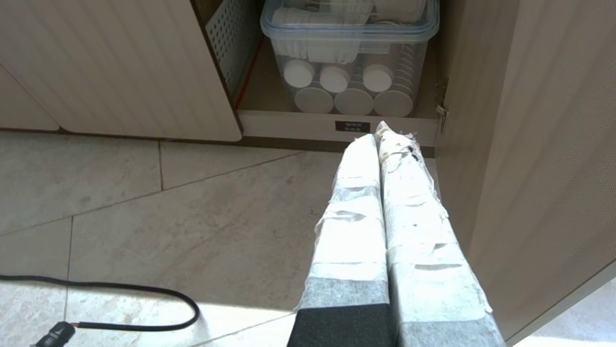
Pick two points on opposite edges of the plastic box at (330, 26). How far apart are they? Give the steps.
Actual size ≈ 29.9 cm
Endpoints: (261, 26), (438, 26)
Size in the image = 438 - 261 = 177 px
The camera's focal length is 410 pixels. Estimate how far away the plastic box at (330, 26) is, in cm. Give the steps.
Distance from the camera = focal length · actual size / size in the image = 410 · 29.9 / 177 = 69.3 cm
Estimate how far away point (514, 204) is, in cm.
41.7
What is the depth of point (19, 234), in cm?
83.1
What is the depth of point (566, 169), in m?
0.306
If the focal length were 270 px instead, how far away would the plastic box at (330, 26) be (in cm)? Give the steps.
Distance from the camera = focal length · actual size / size in the image = 270 · 29.9 / 177 = 45.6 cm
